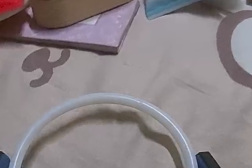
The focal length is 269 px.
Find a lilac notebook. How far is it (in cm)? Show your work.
Location: (82, 32)
Edge pixels: (8, 41), (130, 26)
Apparent span = √((130 − 8)² + (41 − 26)²) = 123 px
Real span ≈ 8.9 cm
Depth = focal length × real span ÷ apparent span = 269 × 8.9 ÷ 123 = 19.5 cm
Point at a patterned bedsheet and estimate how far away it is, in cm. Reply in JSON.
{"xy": [251, 88], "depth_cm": 14.5}
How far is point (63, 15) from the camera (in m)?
0.180
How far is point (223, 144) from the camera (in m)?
0.124
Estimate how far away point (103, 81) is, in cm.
15.7
